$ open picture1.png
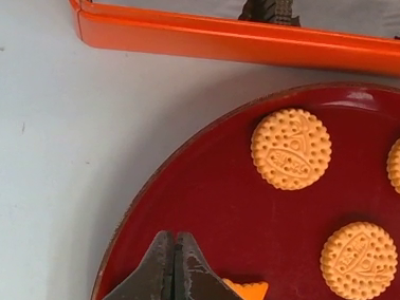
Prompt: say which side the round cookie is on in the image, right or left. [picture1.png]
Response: right

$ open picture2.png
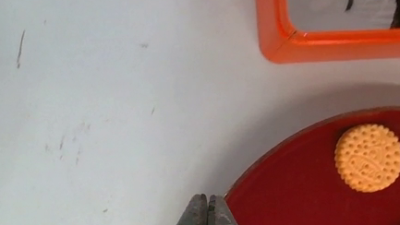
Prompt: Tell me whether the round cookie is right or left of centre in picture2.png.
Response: right

